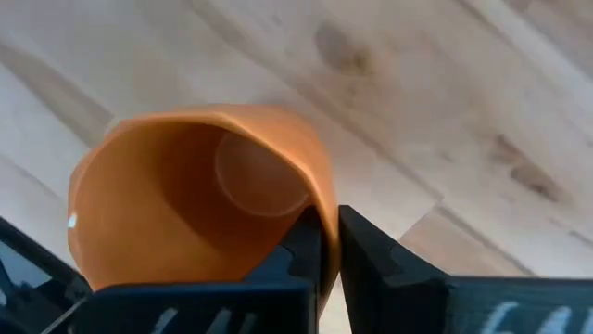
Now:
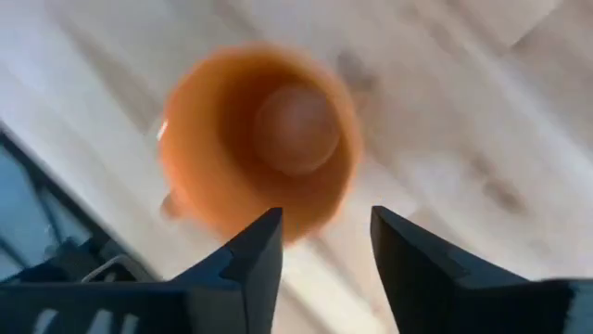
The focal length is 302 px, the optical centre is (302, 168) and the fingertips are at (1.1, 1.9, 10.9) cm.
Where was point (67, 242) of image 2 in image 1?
[21, 286]
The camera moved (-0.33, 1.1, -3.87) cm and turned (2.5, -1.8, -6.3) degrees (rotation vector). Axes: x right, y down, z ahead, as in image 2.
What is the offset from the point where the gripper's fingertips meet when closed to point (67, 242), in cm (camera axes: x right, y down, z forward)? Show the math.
Match in image 1: (21, 286)
Lens distortion: small
Corrected for the turn = (21, 286) rotated by (-2.5, 1.8, 6.3) degrees = (22, 267)
Parallax in x = 22 − 67 = -45 px
Pixels from centre = 22 − 302 = -280 px
Depth = (focal length × move right − pixels from centre × move ahead) / parallax = (302 × (-0.33) − (-280) × (-3.87)) / (-45) = (-99.66 − 1083.6) / (-45) = -1183.26 / (-45) = 26.3 cm
Right of the camera ≈ -20.8 cm
Down from the camera ≈ 6.6 cm
Offset = (right, down, depth) − fingertips = (-20.8, 6.6, 26.3) − (1.1, 1.9, 10.9) = (-21.9, 4.7, 15.4) cm
Is that point where the fingertips would close? no
